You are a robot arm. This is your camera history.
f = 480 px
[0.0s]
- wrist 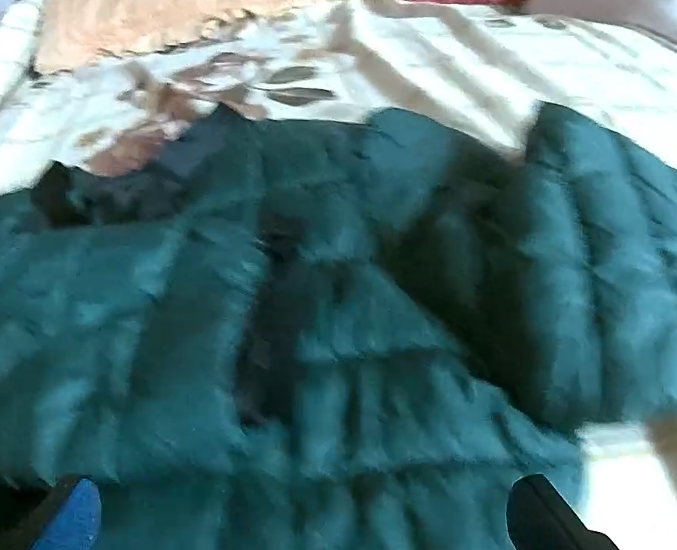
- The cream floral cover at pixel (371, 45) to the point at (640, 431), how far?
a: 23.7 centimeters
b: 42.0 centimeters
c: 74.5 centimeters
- b
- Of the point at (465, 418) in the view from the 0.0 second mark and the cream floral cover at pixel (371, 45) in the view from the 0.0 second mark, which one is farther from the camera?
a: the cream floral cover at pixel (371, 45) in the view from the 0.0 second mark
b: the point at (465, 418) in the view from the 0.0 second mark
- a
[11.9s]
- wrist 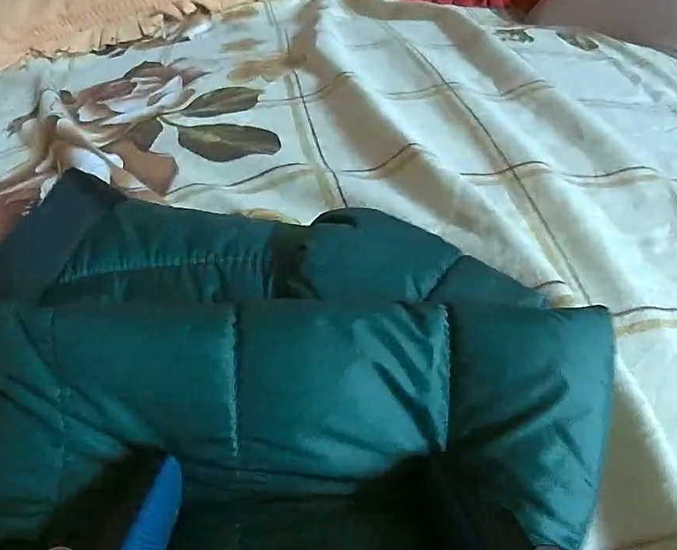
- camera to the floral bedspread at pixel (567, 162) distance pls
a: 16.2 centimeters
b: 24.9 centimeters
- b
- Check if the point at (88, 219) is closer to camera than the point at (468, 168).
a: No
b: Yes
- b
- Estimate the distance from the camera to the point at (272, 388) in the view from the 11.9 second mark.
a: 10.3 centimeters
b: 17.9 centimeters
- a
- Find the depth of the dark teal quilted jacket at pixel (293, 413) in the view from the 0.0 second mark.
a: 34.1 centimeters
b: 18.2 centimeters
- b
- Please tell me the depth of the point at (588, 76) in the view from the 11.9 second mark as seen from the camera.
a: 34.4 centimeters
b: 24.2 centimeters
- a
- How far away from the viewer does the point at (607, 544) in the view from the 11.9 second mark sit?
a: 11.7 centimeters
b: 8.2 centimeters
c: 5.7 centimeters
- a
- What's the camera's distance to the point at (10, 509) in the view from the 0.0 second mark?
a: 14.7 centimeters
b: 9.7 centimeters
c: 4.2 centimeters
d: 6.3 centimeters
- a
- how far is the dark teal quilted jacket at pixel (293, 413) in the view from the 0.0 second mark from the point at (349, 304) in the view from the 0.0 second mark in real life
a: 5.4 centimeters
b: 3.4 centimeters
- a
